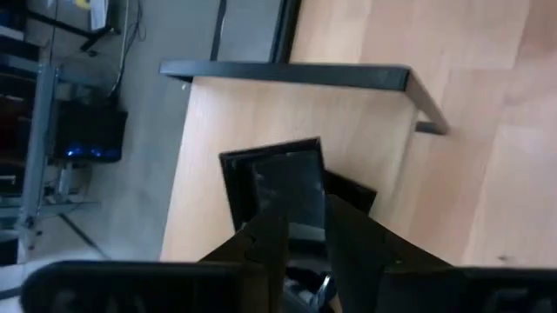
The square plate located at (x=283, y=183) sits 0.15 m from the camera.
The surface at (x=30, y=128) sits 2.11 m from the camera.
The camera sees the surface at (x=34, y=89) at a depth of 2.08 m.
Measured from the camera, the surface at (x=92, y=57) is 2.58 m away.
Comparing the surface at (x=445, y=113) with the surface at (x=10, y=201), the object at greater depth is the surface at (x=10, y=201).
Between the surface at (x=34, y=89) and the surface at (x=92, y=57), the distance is 0.65 m.
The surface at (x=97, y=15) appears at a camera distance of 2.38 m.
